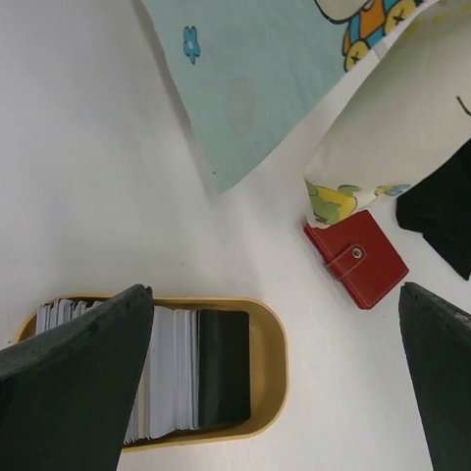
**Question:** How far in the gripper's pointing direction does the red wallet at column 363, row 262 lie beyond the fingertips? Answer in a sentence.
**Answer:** Along where the gripper points, the separation between its tips and the red wallet at column 363, row 262 is 6.6in.

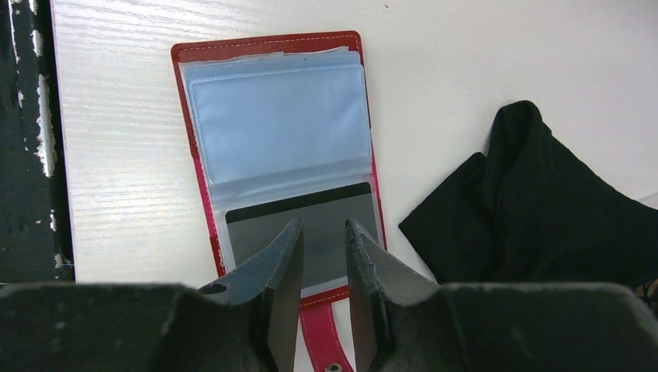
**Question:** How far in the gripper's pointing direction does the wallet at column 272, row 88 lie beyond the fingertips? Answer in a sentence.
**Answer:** Along where the gripper points, the separation between its tips and the wallet at column 272, row 88 is 2.8in.

